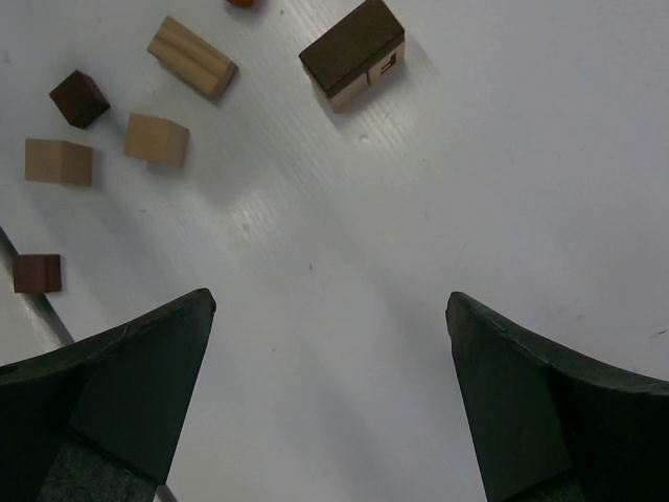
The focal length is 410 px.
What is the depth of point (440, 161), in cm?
28.6
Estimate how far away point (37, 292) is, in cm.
31.2
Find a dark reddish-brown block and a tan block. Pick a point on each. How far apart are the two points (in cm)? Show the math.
Dark reddish-brown block: at (77, 96), depth: about 30.0 cm
Tan block: at (154, 140), depth: about 28.0 cm
Gap in the image plane: about 7.7 cm
Depth gap = 30.0 - 28.0 = 2.0 cm
Total distance = sqrt(gap in the image plane^2 + depth gap^2) = sqrt(7.7^2 + 2.0^2) = 8.0 cm
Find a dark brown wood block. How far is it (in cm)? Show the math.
Location: (368, 37)
Edges: (317, 83), (396, 20)
Size in the image = sqrt((396 - 317)^2 + (83 - 20)^2) = 101 px
Physical size: about 6.0 cm
Distance = focal length * physical size / size in the image = 410 * 6.0 / 101 = 24.4 cm
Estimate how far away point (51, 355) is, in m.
0.088
